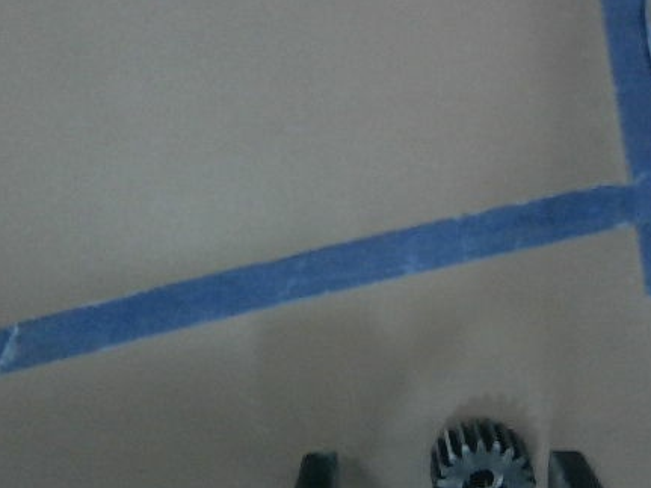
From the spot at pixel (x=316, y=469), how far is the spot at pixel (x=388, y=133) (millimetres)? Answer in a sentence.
The 3D distance between the spot at pixel (x=316, y=469) and the spot at pixel (x=388, y=133) comes to 72 mm.
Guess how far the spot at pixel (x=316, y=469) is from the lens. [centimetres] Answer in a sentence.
From the lens, the spot at pixel (x=316, y=469) is about 15.0 cm away.
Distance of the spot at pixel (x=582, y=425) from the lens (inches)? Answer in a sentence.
The spot at pixel (x=582, y=425) lies at roughly 6.4 in from the camera.
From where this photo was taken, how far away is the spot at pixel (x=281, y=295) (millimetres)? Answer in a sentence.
The distance from the camera to the spot at pixel (x=281, y=295) is 158 mm.
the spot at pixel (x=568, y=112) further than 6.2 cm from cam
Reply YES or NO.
YES
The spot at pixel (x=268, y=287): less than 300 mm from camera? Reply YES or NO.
YES
